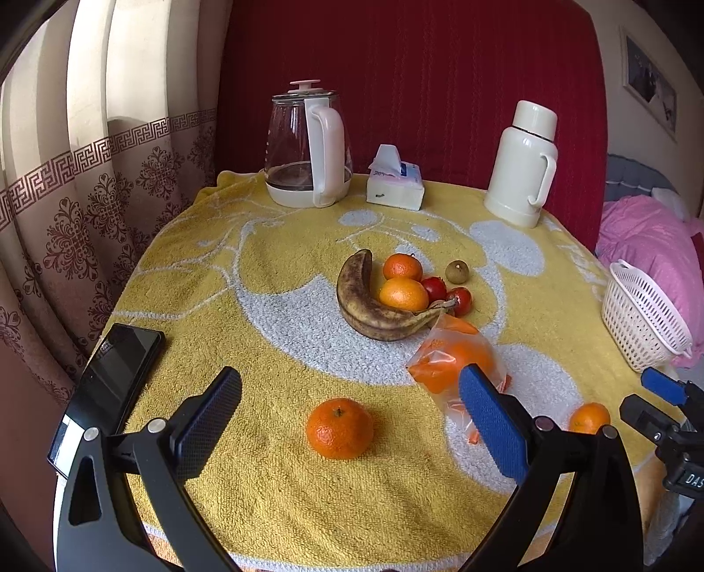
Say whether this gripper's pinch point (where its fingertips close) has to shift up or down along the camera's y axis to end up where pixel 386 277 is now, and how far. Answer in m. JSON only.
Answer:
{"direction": "up", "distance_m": 0.047}

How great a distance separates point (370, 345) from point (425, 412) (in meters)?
0.07

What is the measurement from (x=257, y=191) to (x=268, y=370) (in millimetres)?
360

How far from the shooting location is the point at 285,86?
74.7 centimetres

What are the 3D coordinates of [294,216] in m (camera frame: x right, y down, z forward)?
(-0.080, -0.108, 0.382)

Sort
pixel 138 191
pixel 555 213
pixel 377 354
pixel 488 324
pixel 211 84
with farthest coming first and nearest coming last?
pixel 555 213
pixel 211 84
pixel 138 191
pixel 488 324
pixel 377 354

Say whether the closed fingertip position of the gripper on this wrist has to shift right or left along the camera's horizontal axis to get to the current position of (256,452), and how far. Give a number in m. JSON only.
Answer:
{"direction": "left", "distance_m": 0.058}

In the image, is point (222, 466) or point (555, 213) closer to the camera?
point (222, 466)

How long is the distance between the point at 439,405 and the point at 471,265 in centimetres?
20.5

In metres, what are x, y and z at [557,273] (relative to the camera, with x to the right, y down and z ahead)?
(0.314, -0.025, 0.320)

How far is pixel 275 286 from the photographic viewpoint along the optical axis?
267 millimetres

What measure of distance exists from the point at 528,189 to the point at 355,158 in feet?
2.10

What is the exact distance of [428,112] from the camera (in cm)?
77.6

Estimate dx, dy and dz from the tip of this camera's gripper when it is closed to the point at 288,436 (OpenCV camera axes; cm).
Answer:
(-3.9, 6.1, 2.5)

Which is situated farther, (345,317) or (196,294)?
(196,294)

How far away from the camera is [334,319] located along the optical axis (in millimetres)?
240

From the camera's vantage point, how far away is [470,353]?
15.6cm

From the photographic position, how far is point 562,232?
1.426ft

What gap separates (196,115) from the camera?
606 mm

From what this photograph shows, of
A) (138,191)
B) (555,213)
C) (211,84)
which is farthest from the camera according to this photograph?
(555,213)

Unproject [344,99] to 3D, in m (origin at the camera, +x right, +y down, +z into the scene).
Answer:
(-0.018, -0.662, 0.770)

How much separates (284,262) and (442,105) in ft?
2.88

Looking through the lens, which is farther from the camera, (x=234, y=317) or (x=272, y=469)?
(x=234, y=317)

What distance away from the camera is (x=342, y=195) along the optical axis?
43.5cm

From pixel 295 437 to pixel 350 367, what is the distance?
0.230 ft

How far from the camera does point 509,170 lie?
398 millimetres

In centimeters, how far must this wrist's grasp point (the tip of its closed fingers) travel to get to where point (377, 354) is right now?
8.8
